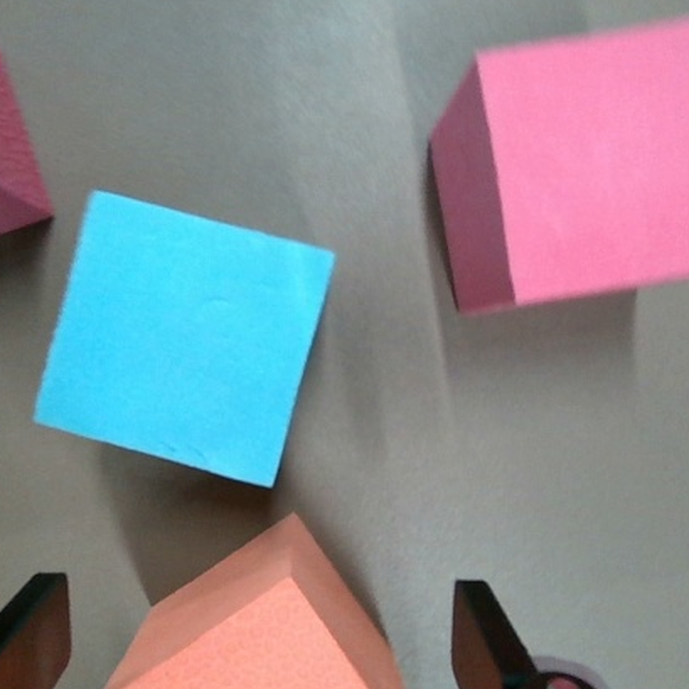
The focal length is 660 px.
**If the light blue block at (182,339) stays perfectly still, does the gripper have to move to the right to line up with it? Return a boolean.**
False

**The orange block at (265,672) is the goal: which vertical direction on screen gets the light blue block at (182,339) there?**
Down

